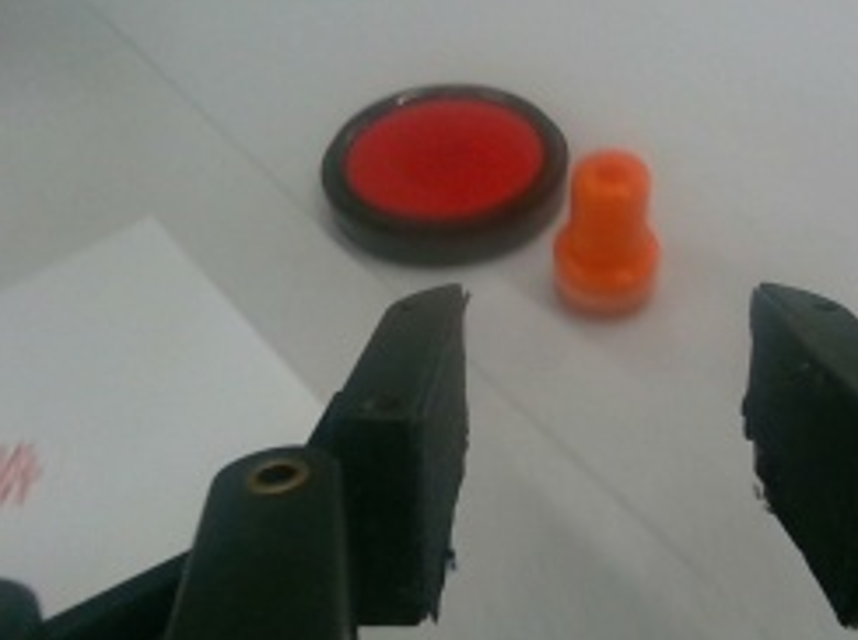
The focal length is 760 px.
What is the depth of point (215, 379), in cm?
17.9
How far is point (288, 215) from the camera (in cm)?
21.8
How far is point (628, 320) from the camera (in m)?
0.19
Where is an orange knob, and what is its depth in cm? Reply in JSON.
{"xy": [607, 250], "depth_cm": 18.2}
